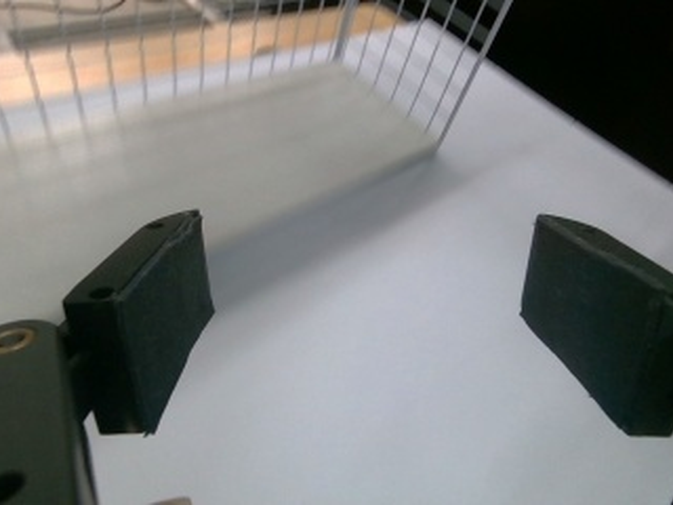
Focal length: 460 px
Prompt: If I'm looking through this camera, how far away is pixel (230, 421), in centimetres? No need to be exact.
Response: about 24 centimetres

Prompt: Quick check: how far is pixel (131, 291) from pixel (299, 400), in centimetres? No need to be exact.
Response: about 20 centimetres

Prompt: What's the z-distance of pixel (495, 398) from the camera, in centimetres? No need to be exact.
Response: about 28 centimetres

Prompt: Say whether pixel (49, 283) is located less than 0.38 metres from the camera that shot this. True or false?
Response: true

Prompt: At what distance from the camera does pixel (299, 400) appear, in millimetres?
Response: about 255 millimetres

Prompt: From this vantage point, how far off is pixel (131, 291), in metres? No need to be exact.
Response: about 0.07 metres

